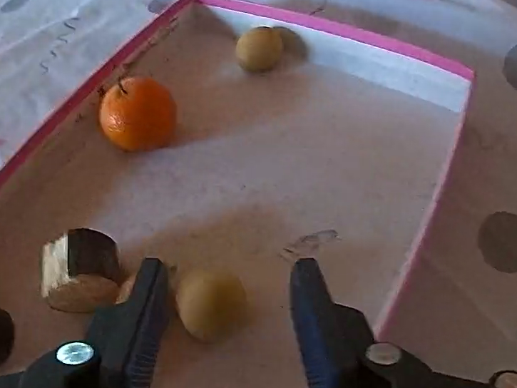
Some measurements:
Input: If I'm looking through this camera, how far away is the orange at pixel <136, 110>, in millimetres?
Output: Looks like 212 millimetres.
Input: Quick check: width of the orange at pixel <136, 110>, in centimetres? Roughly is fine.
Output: Roughly 4 centimetres.
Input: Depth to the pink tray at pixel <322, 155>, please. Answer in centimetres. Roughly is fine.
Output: Around 22 centimetres.
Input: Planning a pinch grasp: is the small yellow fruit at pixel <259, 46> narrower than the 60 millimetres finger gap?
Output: yes
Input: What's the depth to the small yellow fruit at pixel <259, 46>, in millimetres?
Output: Maybe 247 millimetres.
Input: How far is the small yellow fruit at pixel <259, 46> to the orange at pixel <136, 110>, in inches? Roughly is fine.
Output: 3 inches or so.
